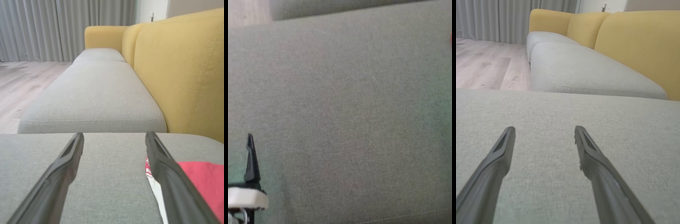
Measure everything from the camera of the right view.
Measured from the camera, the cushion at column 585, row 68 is 715 millimeters away.
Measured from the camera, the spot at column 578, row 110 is 323 millimeters away.
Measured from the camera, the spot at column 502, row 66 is 1736 millimeters away.
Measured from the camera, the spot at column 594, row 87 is 613 millimeters away.
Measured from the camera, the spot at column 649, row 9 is 1368 millimeters away.
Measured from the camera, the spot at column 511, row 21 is 3061 millimeters away.
